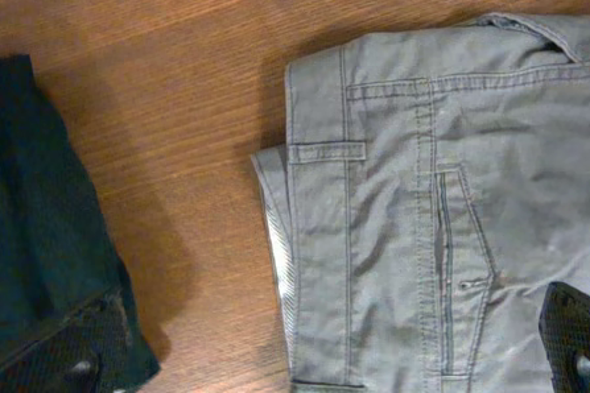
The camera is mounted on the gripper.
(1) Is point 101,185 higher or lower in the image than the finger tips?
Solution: higher
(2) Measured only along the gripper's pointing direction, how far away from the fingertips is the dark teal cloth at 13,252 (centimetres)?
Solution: 12.8
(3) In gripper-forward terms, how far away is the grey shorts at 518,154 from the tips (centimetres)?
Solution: 16.7
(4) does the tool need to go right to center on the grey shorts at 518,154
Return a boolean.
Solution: true
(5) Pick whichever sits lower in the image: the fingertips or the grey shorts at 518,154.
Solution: the fingertips
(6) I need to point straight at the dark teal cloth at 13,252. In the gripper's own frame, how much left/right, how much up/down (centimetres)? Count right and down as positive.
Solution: (-18.9, 8.9)
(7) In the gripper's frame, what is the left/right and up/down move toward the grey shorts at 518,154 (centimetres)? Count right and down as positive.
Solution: (11.3, 4.3)
